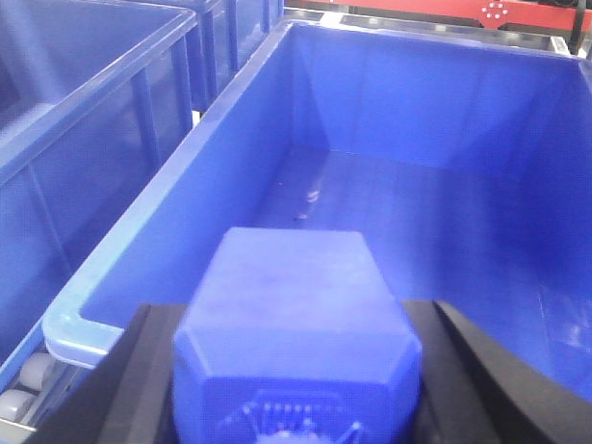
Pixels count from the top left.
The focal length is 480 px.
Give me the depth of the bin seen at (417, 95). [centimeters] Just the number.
58.7

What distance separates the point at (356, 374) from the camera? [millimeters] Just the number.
69

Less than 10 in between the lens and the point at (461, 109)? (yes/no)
No.

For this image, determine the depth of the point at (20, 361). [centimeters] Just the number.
41.6

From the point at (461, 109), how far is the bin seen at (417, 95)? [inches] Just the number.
2.2

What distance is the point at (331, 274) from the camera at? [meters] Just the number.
0.100

